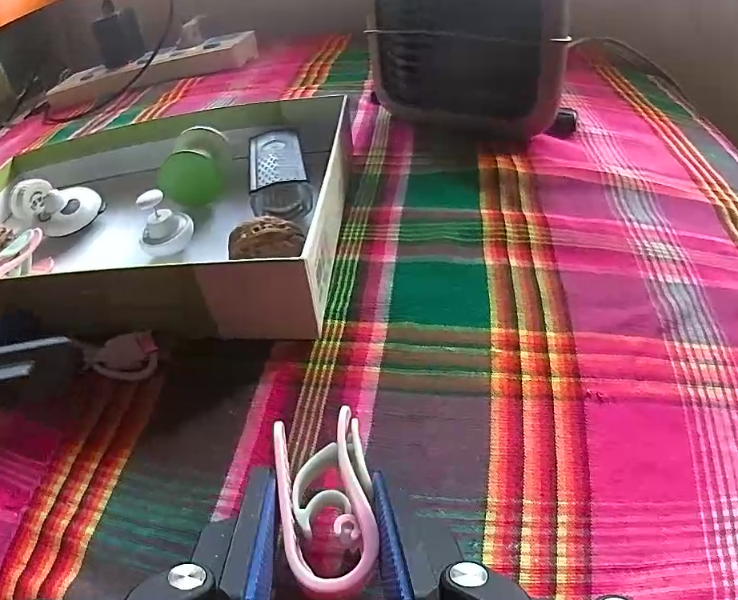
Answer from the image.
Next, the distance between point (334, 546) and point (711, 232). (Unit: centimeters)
23.3 centimeters

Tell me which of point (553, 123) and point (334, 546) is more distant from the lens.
Point (553, 123)

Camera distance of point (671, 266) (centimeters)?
18.9 centimeters

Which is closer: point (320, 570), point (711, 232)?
Point (320, 570)

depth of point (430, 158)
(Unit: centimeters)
26.1 centimeters

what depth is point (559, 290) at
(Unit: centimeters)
18.1 centimeters

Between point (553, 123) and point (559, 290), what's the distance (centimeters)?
15.4 centimeters

